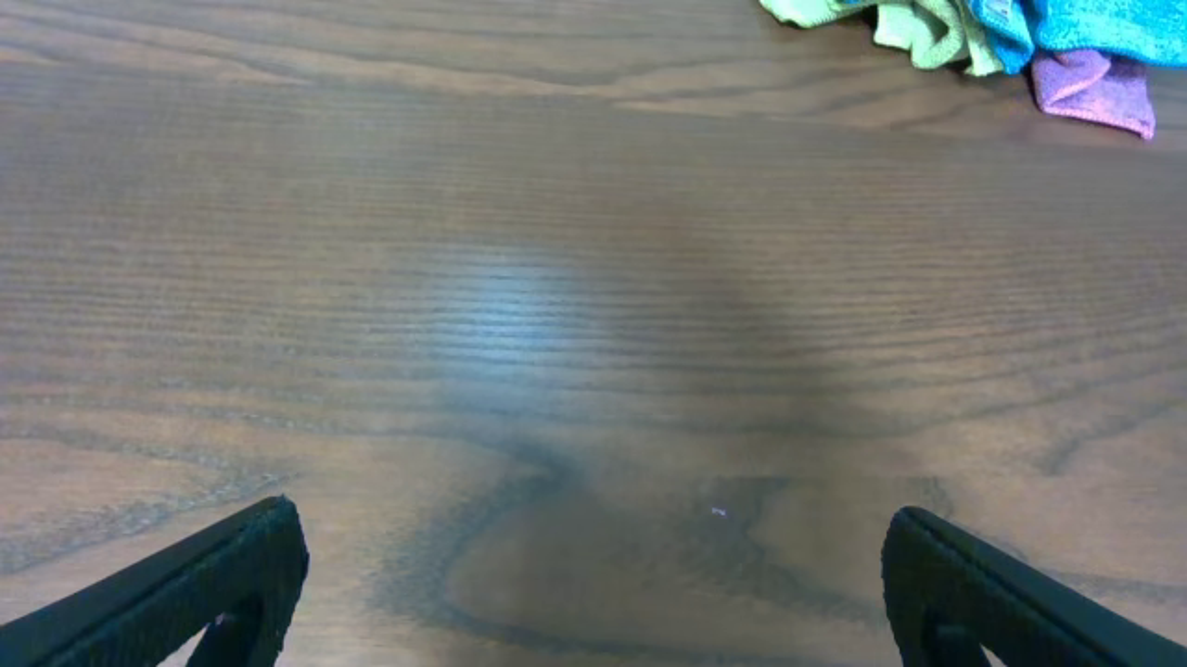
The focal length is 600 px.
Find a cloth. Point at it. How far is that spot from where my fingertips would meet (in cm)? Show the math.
Where the fingertips would meet: pixel (586, 551), depth ≈ 9.5 cm
Cloth: pixel (1089, 84), depth ≈ 31.8 cm
Ahead = object depth - fingertip depth = 31.8 - 9.5 = 22.3 cm
Right of the fingertips ≈ 26.7 cm
Down from the fingertips ≈ -16.6 cm
Straight-line distance = √(ahead² + right² + down²) = √(22.3² + 26.7² + (-16.6)²) = 38.5 cm
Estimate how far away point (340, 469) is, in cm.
18.5
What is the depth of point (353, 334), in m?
0.21
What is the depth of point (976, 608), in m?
0.07
